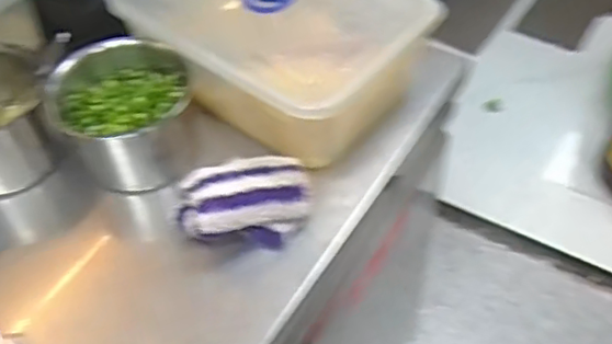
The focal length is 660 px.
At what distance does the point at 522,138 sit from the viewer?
1.84m

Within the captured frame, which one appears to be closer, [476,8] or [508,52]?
[508,52]

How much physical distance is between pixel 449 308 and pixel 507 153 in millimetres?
568

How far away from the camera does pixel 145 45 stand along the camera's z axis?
648mm

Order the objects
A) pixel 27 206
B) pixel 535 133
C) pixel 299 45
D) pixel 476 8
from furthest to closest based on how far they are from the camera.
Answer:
pixel 476 8 → pixel 535 133 → pixel 27 206 → pixel 299 45

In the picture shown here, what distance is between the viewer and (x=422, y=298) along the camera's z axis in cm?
146.3

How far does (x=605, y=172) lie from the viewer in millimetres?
1623

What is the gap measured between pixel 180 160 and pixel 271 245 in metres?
0.16

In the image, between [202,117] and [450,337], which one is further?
[450,337]

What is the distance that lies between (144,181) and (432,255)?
96.5cm

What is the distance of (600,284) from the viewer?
4.985 ft

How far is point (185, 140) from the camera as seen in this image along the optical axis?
0.72 meters

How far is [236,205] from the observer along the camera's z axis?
0.60 meters

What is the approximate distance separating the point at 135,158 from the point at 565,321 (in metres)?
1.14

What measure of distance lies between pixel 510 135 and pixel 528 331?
2.015 feet

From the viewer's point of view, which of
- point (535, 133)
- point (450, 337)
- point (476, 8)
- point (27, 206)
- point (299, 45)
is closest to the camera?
point (299, 45)

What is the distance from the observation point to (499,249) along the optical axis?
156.9 centimetres

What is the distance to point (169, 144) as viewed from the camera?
2.272ft

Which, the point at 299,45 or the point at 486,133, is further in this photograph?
the point at 486,133

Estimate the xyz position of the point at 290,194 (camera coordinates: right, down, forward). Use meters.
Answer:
(-0.015, 0.021, 0.616)

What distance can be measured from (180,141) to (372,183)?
0.687 ft

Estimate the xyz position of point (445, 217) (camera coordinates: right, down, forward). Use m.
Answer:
(0.332, 0.108, 1.576)

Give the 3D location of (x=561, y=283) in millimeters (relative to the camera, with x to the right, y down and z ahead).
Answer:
(587, 256, 1527)
